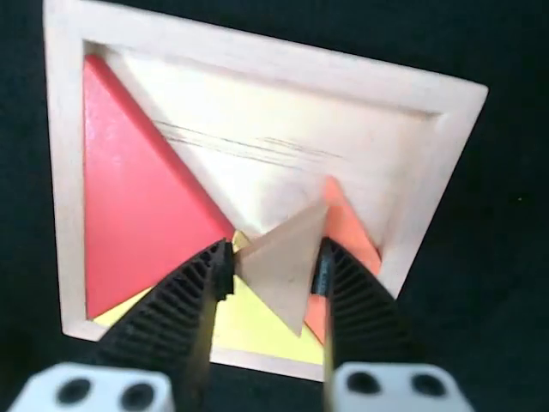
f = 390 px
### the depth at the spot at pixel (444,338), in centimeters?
About 16.1cm.

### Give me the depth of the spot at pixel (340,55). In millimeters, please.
About 112mm.

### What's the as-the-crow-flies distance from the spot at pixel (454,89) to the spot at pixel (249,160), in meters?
About 0.065m.

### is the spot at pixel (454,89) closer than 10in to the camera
Yes.

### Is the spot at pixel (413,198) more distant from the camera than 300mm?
No.

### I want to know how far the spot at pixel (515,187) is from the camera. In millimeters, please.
About 130mm.

